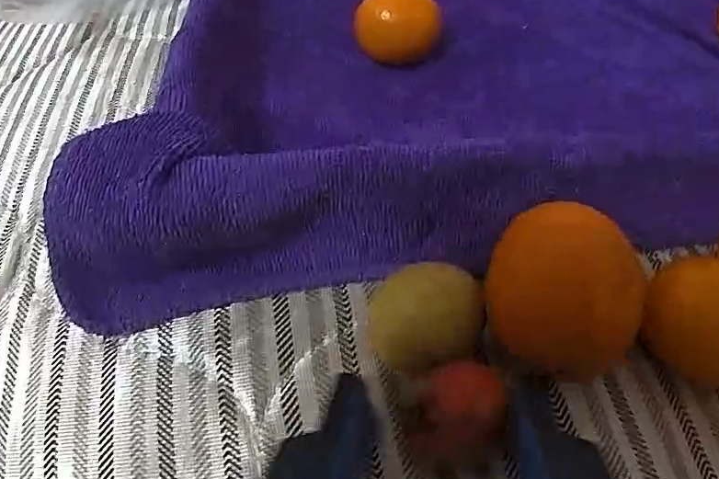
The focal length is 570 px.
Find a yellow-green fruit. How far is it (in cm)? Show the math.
Pixel: (427, 316)
Opposite edges: (369, 318), (484, 318)
Size in pixels = 484 - 369 = 115 px
True size ≈ 2.5 cm
Distance = focal length * true size / size in pixels = 570 * 2.5 / 115 = 12.4 cm
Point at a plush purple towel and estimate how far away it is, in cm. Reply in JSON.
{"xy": [279, 163], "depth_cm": 12.0}
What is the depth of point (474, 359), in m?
0.125
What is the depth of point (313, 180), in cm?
12.2
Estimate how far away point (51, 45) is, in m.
0.215
